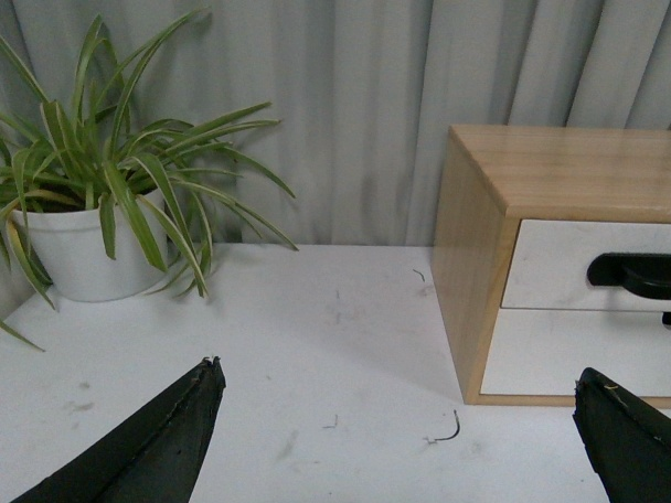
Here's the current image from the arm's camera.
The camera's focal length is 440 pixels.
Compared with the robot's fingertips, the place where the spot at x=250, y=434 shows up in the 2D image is lower.
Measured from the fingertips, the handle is 31.2 centimeters away.
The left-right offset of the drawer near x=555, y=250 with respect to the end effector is 14.5 centimeters to the right.
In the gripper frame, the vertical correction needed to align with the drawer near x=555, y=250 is 8.4 centimeters down.
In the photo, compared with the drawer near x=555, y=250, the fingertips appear lower.
